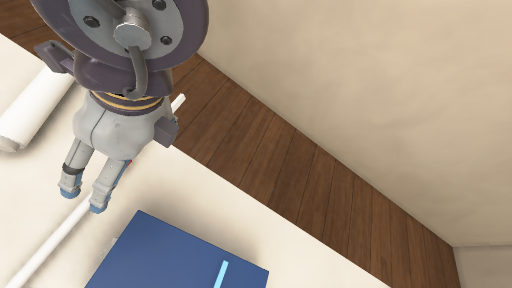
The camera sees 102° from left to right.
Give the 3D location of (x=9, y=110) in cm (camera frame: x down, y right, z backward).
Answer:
(-5.1, -37.5, -31.9)

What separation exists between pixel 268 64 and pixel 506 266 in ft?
8.90

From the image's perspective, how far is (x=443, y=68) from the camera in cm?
114.5

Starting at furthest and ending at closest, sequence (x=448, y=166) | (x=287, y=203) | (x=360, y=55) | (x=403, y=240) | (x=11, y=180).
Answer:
(x=403, y=240) → (x=448, y=166) → (x=287, y=203) → (x=360, y=55) → (x=11, y=180)

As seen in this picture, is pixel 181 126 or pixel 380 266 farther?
pixel 380 266

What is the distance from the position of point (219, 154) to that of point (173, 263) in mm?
1061

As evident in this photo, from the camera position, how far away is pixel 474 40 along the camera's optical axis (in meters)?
1.02

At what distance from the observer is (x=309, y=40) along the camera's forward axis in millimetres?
1296

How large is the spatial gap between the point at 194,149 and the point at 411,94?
1.39 metres

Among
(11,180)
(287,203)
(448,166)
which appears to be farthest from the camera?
(448,166)

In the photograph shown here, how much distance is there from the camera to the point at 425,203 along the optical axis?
6.333ft

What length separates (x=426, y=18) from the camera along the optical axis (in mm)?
1026

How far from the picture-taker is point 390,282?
5.276ft

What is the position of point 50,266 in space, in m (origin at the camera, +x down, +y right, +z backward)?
(0.174, -0.292, -0.298)

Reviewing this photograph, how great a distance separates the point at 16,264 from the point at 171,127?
1.010ft

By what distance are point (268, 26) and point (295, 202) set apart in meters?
1.20

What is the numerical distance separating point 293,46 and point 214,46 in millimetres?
603

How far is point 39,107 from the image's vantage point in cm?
34.1

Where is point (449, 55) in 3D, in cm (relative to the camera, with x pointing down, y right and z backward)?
(-46.3, 101.3, -109.6)

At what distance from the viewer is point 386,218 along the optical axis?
6.298ft

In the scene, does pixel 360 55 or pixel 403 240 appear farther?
pixel 403 240

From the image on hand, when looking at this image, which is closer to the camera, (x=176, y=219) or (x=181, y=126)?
(x=176, y=219)

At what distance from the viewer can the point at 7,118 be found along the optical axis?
1.023 ft
